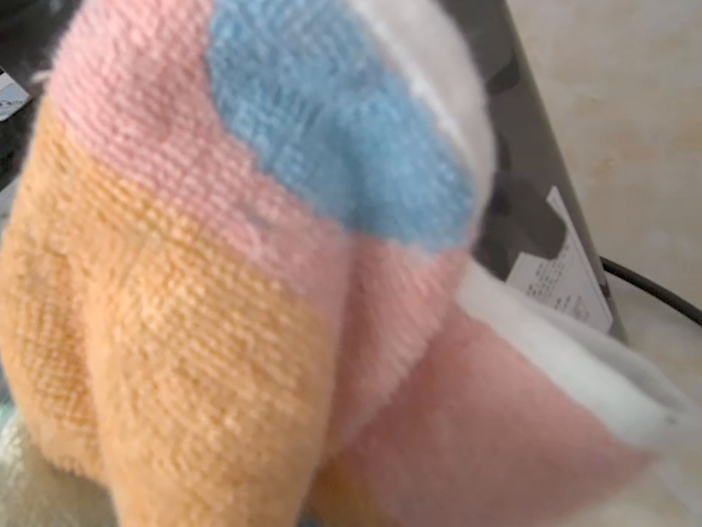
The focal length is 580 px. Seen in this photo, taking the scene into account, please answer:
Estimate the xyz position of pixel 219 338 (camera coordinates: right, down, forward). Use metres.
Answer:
(-0.014, 0.007, 0.060)

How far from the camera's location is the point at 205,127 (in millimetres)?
56

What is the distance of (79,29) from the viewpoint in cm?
5.5

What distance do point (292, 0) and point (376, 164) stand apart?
17 millimetres

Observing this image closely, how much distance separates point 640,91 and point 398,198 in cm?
40.6

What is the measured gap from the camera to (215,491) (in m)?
0.06

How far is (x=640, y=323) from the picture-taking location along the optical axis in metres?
0.36

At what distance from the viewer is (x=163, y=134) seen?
55 mm

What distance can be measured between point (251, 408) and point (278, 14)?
38 millimetres

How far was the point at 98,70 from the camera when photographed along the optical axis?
5.2 centimetres

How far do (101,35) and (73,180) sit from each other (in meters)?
0.01

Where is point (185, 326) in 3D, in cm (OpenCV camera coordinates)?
(-1.8, 0.6, 5.9)

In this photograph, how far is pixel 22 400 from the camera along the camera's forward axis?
6.9 cm

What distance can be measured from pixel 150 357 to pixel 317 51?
0.113ft

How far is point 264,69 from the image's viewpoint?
5.5 centimetres

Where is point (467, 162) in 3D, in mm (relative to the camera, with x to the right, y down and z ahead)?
(10, -10, 60)

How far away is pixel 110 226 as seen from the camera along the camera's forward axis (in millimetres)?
57
